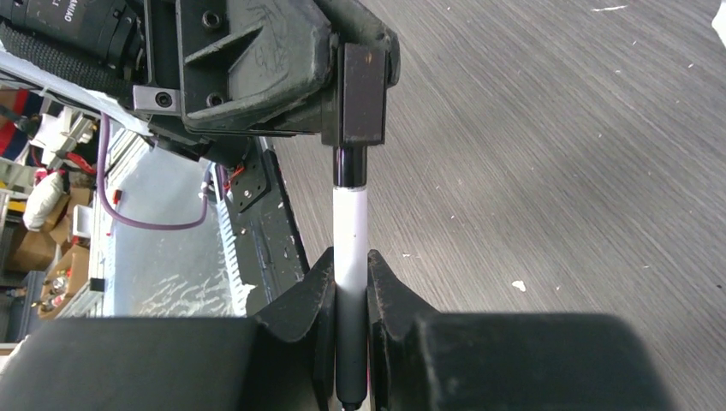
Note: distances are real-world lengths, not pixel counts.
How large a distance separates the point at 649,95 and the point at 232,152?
0.475m

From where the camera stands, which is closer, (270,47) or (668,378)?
(270,47)

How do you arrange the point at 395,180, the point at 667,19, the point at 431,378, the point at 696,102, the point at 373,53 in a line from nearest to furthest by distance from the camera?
the point at 431,378
the point at 373,53
the point at 696,102
the point at 667,19
the point at 395,180

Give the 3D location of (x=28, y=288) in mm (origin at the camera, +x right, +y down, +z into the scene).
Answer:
(-2873, 680, 3190)

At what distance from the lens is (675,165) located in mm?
249

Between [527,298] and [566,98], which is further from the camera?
[566,98]

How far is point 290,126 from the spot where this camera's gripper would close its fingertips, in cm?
5.5

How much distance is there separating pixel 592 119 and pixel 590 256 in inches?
4.28

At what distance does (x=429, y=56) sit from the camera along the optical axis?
0.405 m

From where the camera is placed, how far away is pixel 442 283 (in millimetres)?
327

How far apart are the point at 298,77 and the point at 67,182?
364.2 cm

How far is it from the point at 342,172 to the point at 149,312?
65.1 cm

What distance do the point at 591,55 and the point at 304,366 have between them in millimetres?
350

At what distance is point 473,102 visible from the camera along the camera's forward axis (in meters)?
0.357

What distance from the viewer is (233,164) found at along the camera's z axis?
1.793 ft

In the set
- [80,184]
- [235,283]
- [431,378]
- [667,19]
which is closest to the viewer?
[431,378]

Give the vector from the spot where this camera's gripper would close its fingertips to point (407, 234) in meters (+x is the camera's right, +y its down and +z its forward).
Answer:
(0.050, 0.005, 0.213)

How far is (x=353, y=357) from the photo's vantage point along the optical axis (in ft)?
0.345

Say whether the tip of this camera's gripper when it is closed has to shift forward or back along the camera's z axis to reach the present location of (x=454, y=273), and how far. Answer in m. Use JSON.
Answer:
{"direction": "forward", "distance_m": 0.174}

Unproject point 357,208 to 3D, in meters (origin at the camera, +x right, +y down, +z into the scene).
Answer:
(0.000, 0.000, 0.100)

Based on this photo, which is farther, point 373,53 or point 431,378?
point 373,53

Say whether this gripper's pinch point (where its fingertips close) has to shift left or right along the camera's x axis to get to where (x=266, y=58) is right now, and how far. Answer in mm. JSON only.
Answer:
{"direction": "left", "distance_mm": 24}

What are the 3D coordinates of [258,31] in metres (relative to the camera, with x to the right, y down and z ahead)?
(-0.030, -0.054, 0.111)

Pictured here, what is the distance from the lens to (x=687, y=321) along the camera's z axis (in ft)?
0.740

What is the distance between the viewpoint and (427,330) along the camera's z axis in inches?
1.38

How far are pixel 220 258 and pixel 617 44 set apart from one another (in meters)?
0.513

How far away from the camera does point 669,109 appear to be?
0.260m
